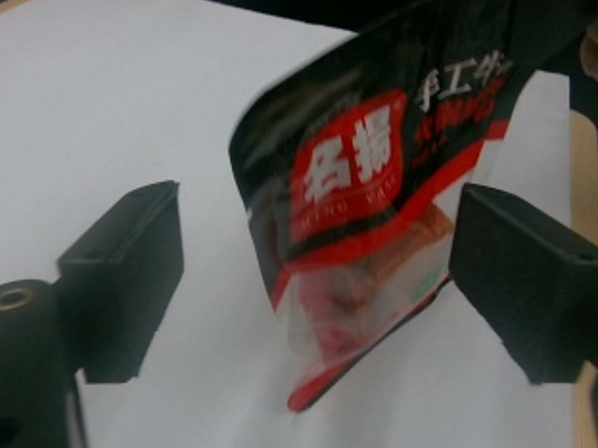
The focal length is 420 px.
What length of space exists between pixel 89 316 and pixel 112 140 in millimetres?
238

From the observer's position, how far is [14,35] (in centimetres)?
36.9

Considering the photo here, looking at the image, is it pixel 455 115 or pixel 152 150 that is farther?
pixel 152 150

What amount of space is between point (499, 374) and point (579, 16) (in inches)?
6.04

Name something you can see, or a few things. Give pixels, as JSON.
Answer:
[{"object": "snack packet", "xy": [365, 223]}]

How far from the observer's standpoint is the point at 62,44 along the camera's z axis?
363 mm

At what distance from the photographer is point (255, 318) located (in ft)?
0.674

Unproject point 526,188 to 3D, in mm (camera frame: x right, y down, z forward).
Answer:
(153, -24, 283)

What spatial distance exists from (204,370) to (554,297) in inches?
6.02

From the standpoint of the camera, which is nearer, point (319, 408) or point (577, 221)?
point (319, 408)

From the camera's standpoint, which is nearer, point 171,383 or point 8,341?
point 8,341

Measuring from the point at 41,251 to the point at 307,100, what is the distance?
19.3cm

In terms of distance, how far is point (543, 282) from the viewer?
0.077 metres

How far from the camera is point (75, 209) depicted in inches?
9.50

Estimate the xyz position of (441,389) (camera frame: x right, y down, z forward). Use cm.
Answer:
(6.5, 7.5, 19.0)

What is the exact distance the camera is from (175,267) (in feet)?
0.344

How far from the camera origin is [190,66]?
35.4 centimetres

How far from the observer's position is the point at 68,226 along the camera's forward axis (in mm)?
233
